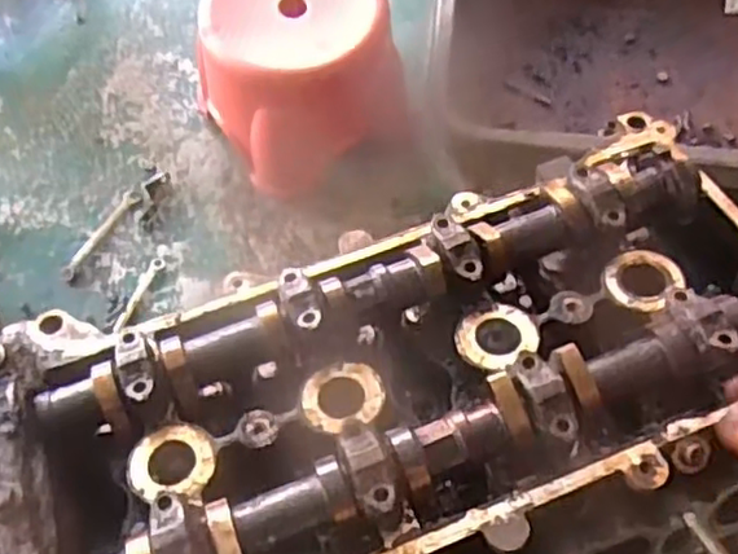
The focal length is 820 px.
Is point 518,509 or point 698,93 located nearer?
point 518,509

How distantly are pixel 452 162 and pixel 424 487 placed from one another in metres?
0.759

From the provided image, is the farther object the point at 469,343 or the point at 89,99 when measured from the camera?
the point at 89,99

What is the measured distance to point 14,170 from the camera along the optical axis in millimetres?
1078

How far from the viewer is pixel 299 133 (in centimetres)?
100.9

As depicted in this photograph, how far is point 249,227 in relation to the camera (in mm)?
1065

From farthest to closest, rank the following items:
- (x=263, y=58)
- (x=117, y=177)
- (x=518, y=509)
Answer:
1. (x=117, y=177)
2. (x=263, y=58)
3. (x=518, y=509)

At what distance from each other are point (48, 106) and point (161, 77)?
6.28 inches

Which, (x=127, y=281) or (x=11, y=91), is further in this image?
(x=11, y=91)

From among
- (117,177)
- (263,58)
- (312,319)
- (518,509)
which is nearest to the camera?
(518,509)

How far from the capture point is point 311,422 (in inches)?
15.91

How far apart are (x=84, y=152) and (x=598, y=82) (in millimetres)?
717

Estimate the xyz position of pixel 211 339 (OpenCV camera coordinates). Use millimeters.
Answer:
(-81, 32, 421)

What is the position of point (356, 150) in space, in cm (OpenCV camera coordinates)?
(-1.6, -16.1, 104.7)

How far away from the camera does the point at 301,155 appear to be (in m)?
1.025

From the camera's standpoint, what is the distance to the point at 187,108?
1.120 metres

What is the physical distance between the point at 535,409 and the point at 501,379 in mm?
20

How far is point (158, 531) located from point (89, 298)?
0.702m

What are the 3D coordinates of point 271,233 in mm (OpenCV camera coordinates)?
(-126, -56, 1056)

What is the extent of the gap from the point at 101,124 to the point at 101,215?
5.91 inches

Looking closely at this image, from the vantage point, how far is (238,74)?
0.933 metres

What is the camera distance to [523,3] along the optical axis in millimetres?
1119

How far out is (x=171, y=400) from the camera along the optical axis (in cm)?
41.1
